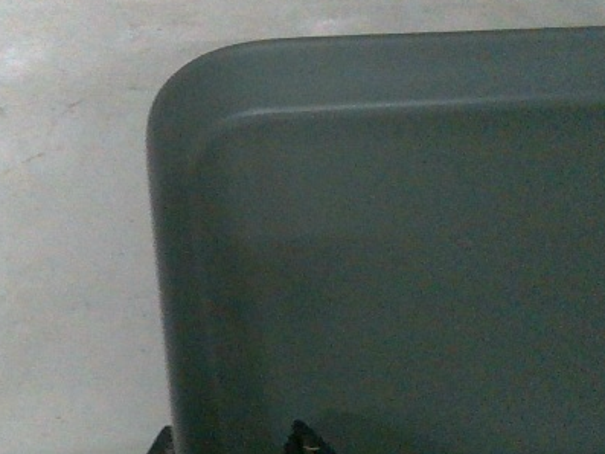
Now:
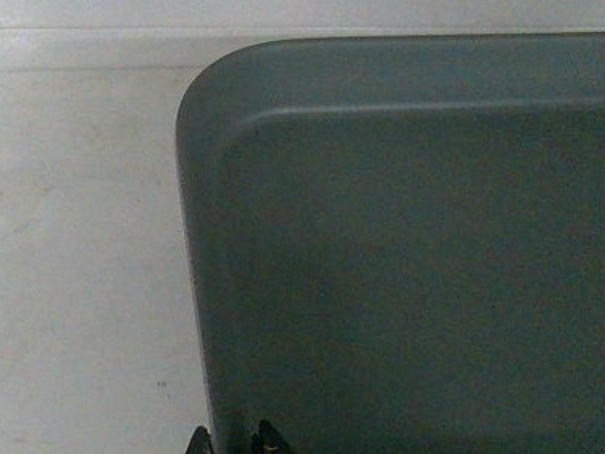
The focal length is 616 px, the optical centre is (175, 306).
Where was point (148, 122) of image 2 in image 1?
[206, 17]
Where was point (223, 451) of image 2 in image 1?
on the gripper
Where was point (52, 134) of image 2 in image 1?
[73, 35]
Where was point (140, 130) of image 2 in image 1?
[197, 27]
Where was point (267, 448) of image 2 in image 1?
on the gripper
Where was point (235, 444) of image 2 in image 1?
on the gripper
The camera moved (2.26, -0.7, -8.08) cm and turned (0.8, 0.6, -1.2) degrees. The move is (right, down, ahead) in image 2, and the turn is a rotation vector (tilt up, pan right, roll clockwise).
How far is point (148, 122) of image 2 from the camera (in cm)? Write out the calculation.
In image 1: (206, 17)
Lens distortion: small
With the camera's turn undone = (206, 17) rotated by (-0.8, -0.6, 1.2) degrees = (205, 28)
Disparity in y = 28 - 122 = -94 px
Pixels from centre = 28 - 306 = -278 px
Depth = (focal length * move down - pixels from centre * move ahead) / disparity = (616 * (-0.7) - (-278) * (-8.08)) / (-94) = (-431.2 - 2246.24) / (-94) = -2677.44 / (-94) = 28.5 cm
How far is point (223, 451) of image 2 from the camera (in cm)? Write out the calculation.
In image 1: it moves with the camera, so can't triangulate
Estimated depth ≈ 9.3 cm
